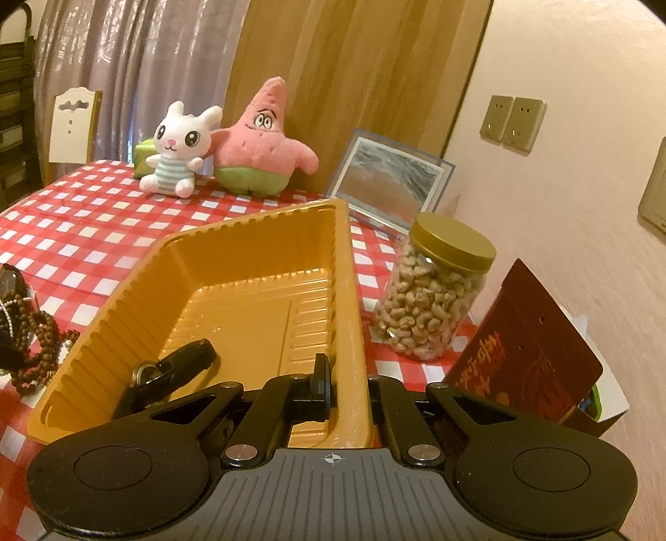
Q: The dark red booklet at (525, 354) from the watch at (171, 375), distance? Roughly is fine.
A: approximately 21 centimetres
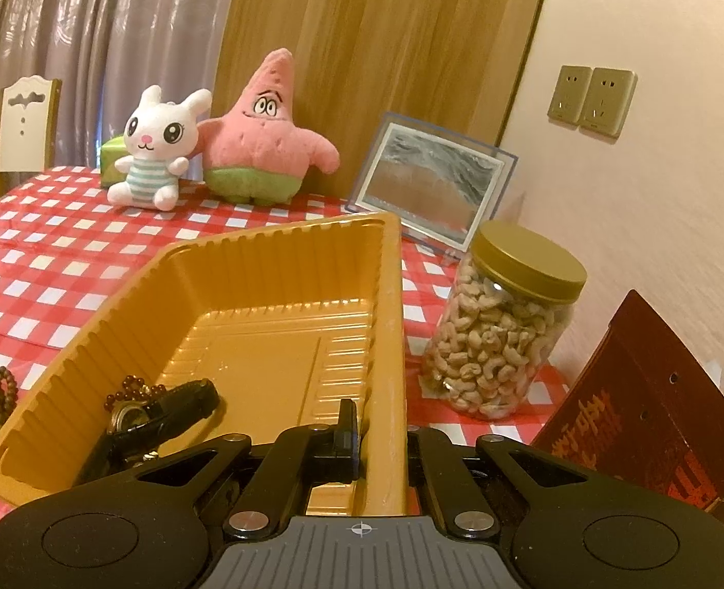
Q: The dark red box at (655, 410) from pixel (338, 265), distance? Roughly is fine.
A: approximately 22 centimetres
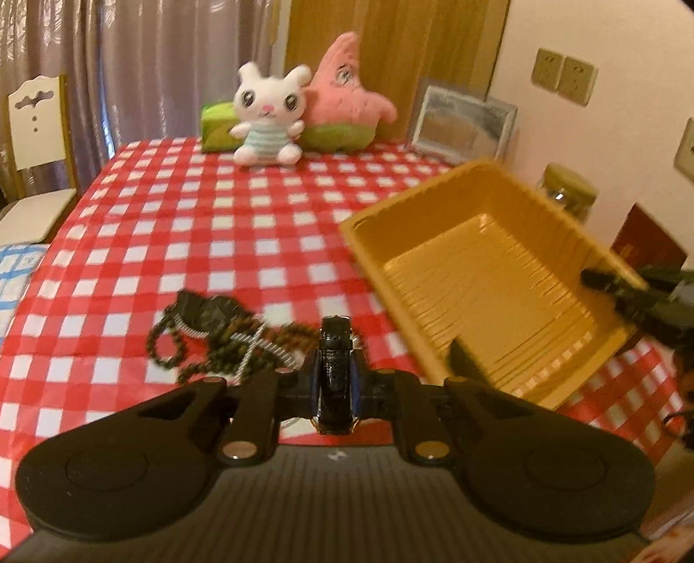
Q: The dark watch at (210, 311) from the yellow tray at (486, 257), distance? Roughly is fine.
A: approximately 29 centimetres
